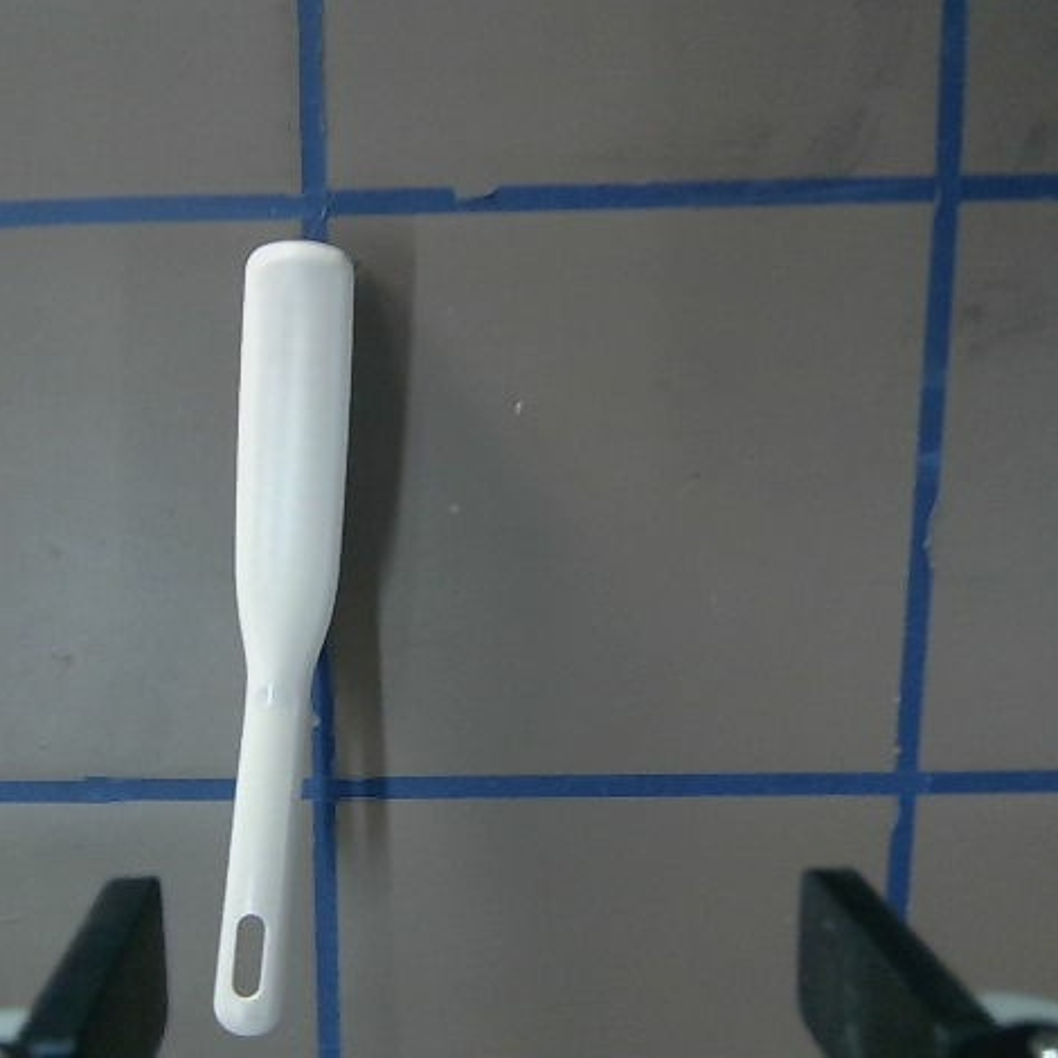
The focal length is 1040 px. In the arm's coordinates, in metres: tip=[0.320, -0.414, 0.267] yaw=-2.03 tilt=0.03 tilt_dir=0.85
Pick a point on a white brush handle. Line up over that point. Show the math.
White brush handle: at (300, 280)
Going straight down, the gripper lands at: (451, 603)
Gap right in the picture ≈ -0.051 m
Gap up in the picture ≈ 0.123 m
Picture right, in the arm's axes = (cos(yaw), sin(yaw)) = (cos(-2.03), sin(-2.03)) = (-0.443, -0.896)
Picture up, in the arm's axes = (-sin(yaw), cos(yaw)) = (0.896, -0.443)
Move = gap right · picture right + gap up · picture up = -0.051 · (-0.443, -0.896) + 0.123 · (0.896, -0.443) = (0.133, -0.009) m
New position = tip + move = (0.320, -0.414) + (0.133, -0.009) = (0.453, -0.423) m
Distance to move = √(0.133² + (-0.009)²) = 0.133 m
Lined up to begin with (within 0.02 m)? 0.133 ≥ 0.02, so no
